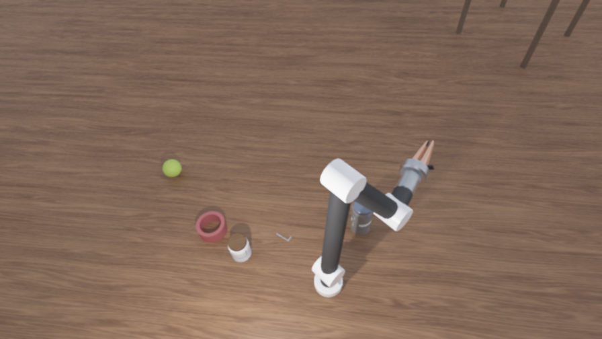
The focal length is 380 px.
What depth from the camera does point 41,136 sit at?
68.13 inches

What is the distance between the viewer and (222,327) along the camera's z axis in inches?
46.57

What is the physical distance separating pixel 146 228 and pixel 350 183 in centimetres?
92.7

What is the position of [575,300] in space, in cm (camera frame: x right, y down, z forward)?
(84.2, 40.3, 117.4)

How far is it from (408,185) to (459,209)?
48.3 cm

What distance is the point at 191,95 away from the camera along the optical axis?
6.052 feet

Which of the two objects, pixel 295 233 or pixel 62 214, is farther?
pixel 62 214

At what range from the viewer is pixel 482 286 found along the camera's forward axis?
121.5 centimetres

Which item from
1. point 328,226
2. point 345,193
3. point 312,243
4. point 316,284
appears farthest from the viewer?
point 312,243

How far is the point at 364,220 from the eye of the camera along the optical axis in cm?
126.0

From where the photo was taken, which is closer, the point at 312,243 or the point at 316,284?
the point at 316,284

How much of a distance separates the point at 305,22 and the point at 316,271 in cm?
152.8

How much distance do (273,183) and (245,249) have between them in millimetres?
328

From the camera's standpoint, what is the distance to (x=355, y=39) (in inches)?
80.55

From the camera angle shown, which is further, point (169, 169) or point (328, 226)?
point (169, 169)

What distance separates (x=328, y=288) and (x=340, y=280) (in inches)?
1.80

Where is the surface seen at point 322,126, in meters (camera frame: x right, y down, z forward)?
(0.092, -0.186, 1.672)

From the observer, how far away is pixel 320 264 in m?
1.129

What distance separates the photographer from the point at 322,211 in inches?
55.65

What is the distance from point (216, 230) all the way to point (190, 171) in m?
0.341

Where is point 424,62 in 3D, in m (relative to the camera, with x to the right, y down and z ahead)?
(0.612, -0.532, 1.900)

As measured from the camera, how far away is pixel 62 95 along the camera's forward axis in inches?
74.55

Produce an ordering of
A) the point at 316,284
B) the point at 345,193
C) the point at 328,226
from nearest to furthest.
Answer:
the point at 345,193 < the point at 328,226 < the point at 316,284
